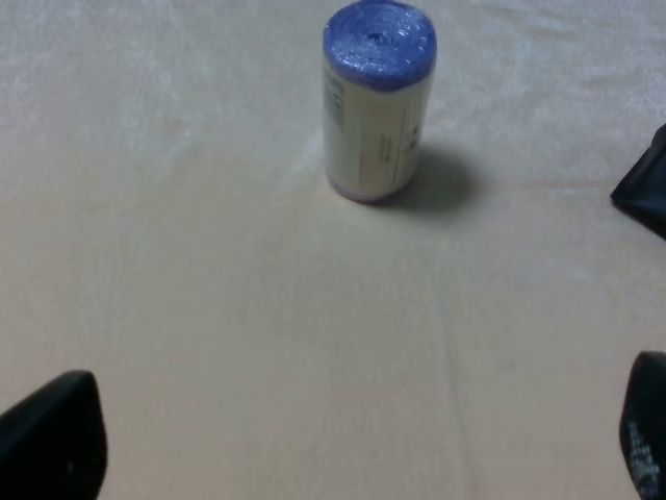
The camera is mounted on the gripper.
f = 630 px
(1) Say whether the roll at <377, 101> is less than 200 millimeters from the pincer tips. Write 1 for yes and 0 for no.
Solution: 0
